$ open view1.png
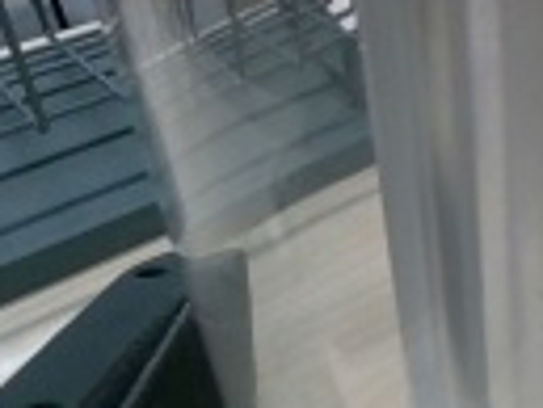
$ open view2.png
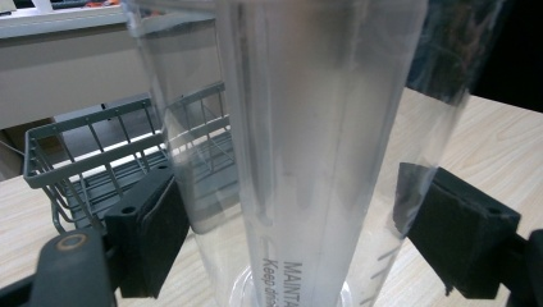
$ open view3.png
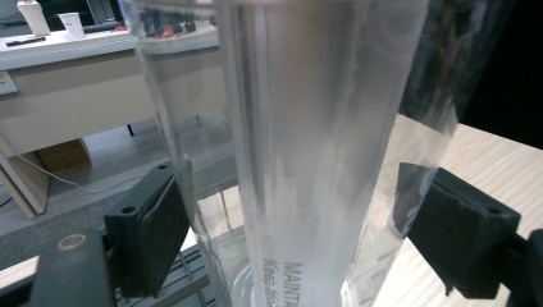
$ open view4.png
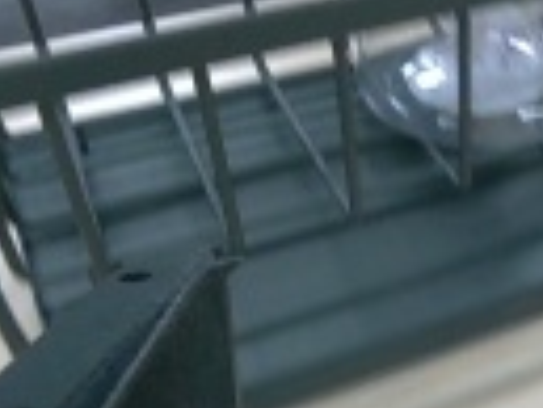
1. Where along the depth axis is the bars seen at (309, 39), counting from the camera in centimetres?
Approx. 18.1 centimeters
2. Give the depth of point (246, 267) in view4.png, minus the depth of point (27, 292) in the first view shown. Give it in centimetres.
-6.9 centimeters
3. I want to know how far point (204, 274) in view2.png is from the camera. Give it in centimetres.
Approx. 24.3 centimeters
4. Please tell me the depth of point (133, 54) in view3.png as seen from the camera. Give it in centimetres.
Approx. 127.2 centimeters
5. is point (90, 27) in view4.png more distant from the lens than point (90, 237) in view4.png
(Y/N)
Y
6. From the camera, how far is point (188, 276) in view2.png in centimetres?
Approx. 24.2 centimeters
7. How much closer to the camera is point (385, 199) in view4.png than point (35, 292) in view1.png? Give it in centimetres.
6.0 centimeters
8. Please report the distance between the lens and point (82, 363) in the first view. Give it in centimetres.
Approx. 8.0 centimeters
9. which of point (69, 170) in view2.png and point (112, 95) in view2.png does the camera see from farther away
Point (112, 95) in view2.png
